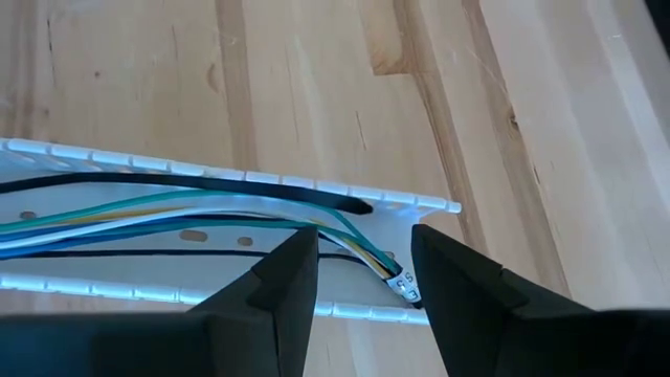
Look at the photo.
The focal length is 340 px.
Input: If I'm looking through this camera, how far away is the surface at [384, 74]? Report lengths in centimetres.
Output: 20.5 cm from the camera.
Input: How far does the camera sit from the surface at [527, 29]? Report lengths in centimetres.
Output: Maybe 23.1 cm.
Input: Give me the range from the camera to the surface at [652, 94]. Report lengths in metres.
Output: The camera is 0.236 m from the surface at [652, 94].
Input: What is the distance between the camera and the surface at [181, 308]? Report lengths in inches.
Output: It's roughly 6.2 in from the lens.
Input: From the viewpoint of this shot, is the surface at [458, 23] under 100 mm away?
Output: No
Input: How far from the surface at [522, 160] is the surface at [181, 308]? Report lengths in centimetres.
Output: Best guess: 20.8 cm.
